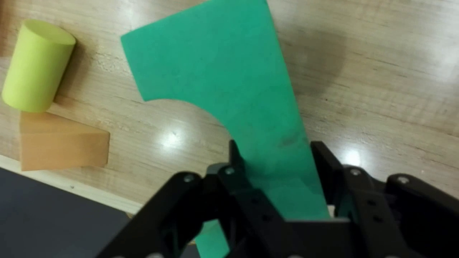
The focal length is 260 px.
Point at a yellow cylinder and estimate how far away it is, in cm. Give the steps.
Pixel: (45, 44)
Edges: (18, 109), (52, 24)
Size in the image = √((52 - 18)² + (109 - 24)²) = 92 px
Actual size ≈ 8.4 cm
Depth = focal length · actual size / size in the image = 260 · 8.4 / 92 = 23.7 cm
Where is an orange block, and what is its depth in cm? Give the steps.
Pixel: (62, 143)
Edges: (64, 118), (64, 168)
Size in the image = 168 - 118 = 50 px
Actual size ≈ 5.1 cm
Depth = focal length · actual size / size in the image = 260 · 5.1 / 50 = 26.5 cm
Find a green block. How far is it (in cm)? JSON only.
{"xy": [204, 55], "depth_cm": 13.3}
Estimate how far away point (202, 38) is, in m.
0.131
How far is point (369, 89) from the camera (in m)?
0.207
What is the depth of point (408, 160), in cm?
21.8
